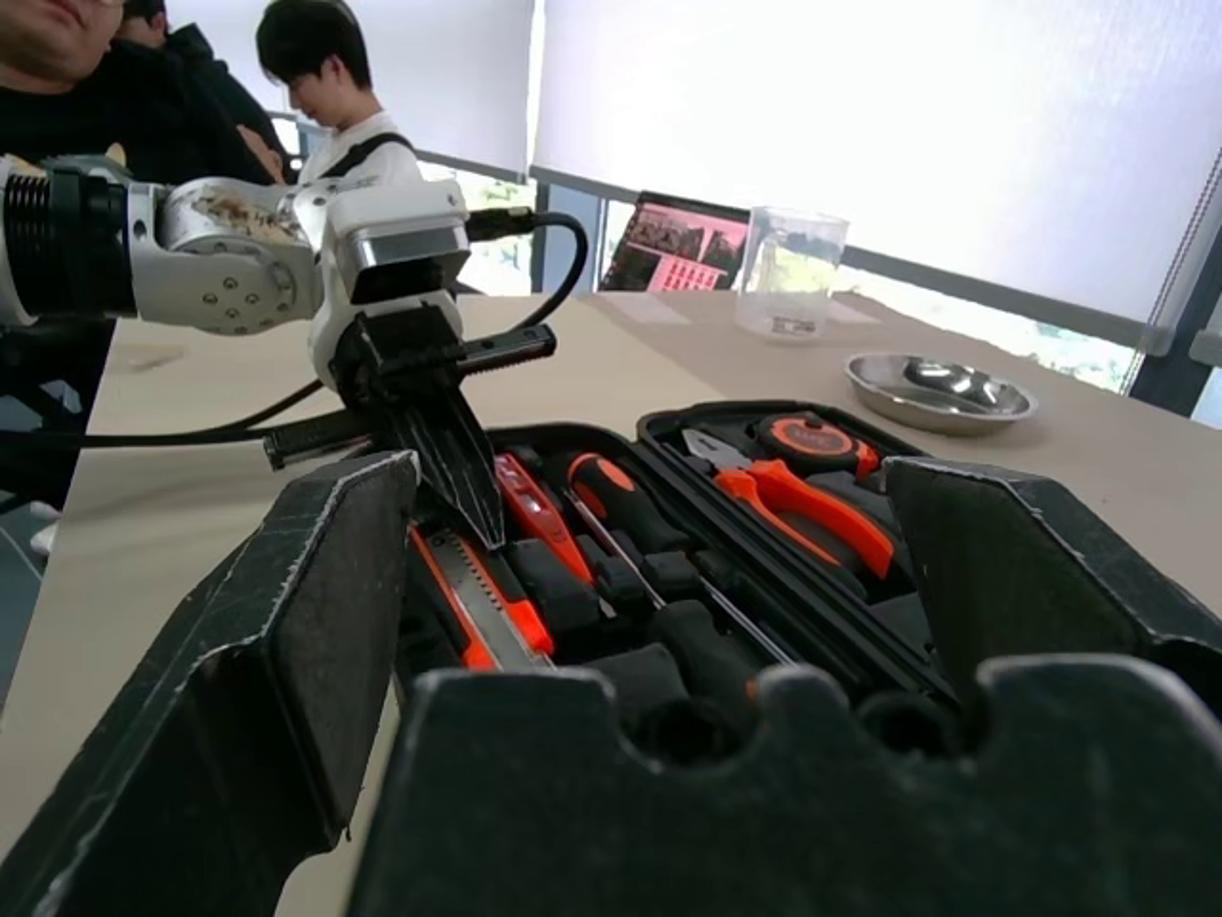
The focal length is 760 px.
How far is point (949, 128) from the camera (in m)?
0.890
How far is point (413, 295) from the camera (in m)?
0.291
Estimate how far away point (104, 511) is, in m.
0.316
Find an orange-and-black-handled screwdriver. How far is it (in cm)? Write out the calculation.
Location: (812, 447)
Edges: (762, 422), (865, 476)
Size in pixels = √((865 − 762)² + (476 − 422)²) = 116 px
Physical size ≈ 6.4 cm
Distance = focal length × physical size / size in pixels = 760 × 6.4 / 116 = 41.9 cm
